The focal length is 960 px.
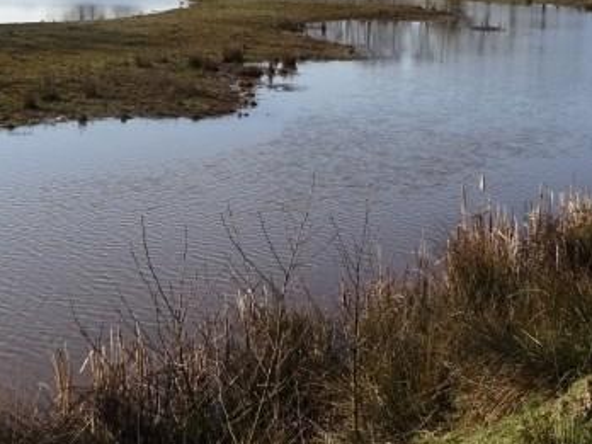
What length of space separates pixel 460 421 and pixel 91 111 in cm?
1490

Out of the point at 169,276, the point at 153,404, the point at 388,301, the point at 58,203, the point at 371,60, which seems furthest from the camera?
the point at 371,60

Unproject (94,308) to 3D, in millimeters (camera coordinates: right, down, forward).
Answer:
(-1916, 819, 9102)

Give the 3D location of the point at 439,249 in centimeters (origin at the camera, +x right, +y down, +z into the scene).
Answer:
(159, 29, 1100)

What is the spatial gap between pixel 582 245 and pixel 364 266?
2.31 metres

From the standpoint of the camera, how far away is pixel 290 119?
20.1 m

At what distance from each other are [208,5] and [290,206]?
36.1 m

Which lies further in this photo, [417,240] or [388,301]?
[417,240]

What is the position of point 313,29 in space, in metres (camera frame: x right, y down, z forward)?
(0.72, -7.95, 39.58)

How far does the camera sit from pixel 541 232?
30.1ft

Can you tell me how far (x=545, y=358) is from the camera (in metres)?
6.31

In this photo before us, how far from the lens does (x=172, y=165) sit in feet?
50.3

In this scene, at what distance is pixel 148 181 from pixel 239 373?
8.12 meters

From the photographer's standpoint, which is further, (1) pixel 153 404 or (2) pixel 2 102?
(2) pixel 2 102

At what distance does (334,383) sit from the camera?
6749 millimetres

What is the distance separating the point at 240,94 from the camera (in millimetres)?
22802

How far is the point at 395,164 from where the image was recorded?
16021 millimetres

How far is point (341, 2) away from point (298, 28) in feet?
50.7

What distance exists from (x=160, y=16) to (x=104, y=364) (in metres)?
35.9

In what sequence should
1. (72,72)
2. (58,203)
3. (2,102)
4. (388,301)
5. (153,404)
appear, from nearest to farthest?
(153,404), (388,301), (58,203), (2,102), (72,72)

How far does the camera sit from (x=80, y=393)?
6.18 metres

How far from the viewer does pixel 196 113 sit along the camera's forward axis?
2014 cm

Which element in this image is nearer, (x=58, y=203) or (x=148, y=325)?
(x=148, y=325)
